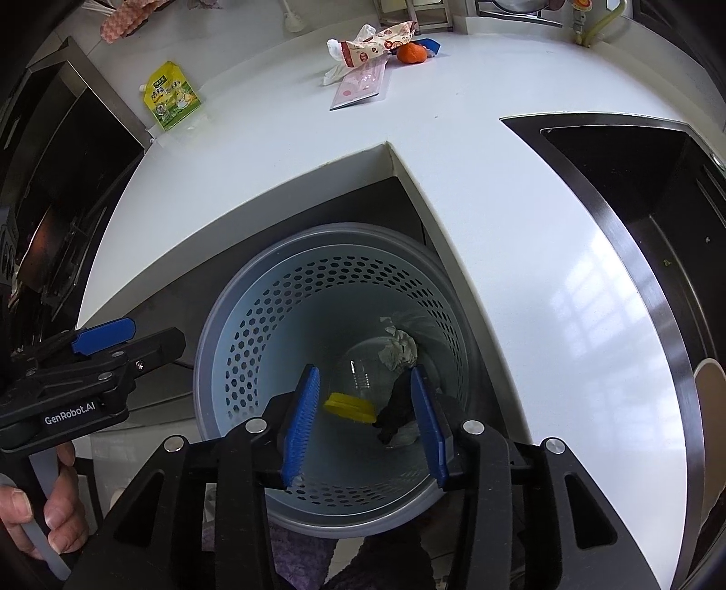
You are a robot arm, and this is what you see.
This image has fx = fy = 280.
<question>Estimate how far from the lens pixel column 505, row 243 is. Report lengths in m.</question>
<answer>0.126 m.</answer>
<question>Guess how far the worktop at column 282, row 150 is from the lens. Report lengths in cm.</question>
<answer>21.4 cm.</answer>
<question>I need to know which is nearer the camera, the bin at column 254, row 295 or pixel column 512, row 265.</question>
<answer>Pixel column 512, row 265.</answer>
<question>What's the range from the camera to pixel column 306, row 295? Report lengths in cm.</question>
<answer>32.3 cm.</answer>
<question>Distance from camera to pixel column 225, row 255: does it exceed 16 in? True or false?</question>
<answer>False.</answer>
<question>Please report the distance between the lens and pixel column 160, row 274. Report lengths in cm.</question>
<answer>22.9 cm.</answer>
